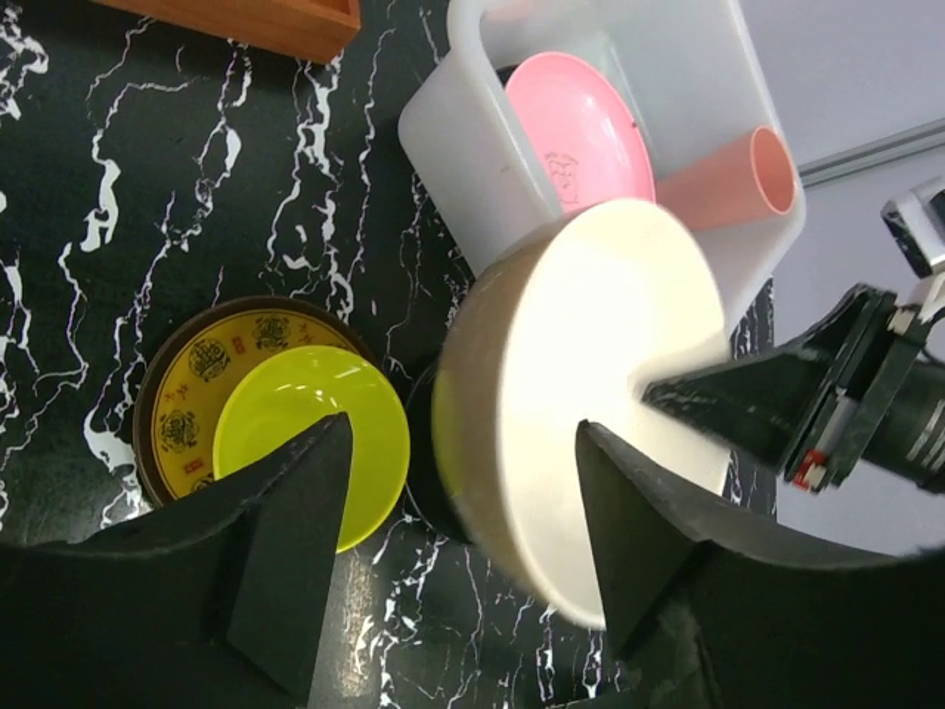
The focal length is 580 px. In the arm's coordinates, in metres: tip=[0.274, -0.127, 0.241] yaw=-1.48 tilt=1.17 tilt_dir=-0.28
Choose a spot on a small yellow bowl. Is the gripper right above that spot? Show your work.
Small yellow bowl: pixel (306, 384)
Going straight down, the gripper lands at: (225, 442)
Offset right in the picture ≈ 0.046 m
Offset up in the picture ≈ 0.035 m
Picture right, in the arm's axes = (cos(yaw), sin(yaw)) = (cos(-1.48), sin(-1.48)) = (0.091, -0.996)
Picture up, in the arm's axes = (-sin(yaw), cos(yaw)) = (0.996, 0.091)
Move = offset right · picture right + offset up · picture up = 0.046 · (0.091, -0.996) + 0.035 · (0.996, 0.091) = (0.039, -0.043) m
Goal = tip + move = (0.274, -0.127) + (0.039, -0.043) = (0.313, -0.170) m
Length of the move = √(0.039² + (-0.043)²) = 0.058 m
Lined up (within 0.02 m)? 0.058 ≥ 0.02, so no
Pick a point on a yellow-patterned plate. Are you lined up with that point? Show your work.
Yellow-patterned plate: pixel (198, 368)
Going straight down, the gripper lands at: (225, 442)
Offset right in the picture ≈ -0.009 m
Offset up in the picture ≈ 0.041 m
Picture right, in the arm's axes = (cos(yaw), sin(yaw)) = (cos(-1.48), sin(-1.48)) = (0.091, -0.996)
Picture up, in the arm's axes = (-sin(yaw), cos(yaw)) = (0.996, 0.091)
Move = offset right · picture right + offset up · picture up = -0.009 · (0.091, -0.996) + 0.041 · (0.996, 0.091) = (0.040, 0.013) m
Goal = tip + move = (0.274, -0.127) + (0.040, 0.013) = (0.314, -0.114) m
Length of the move = √(0.040² + 0.013²) = 0.042 m
Lined up (within 0.02 m)? 0.042 ≥ 0.02, so no
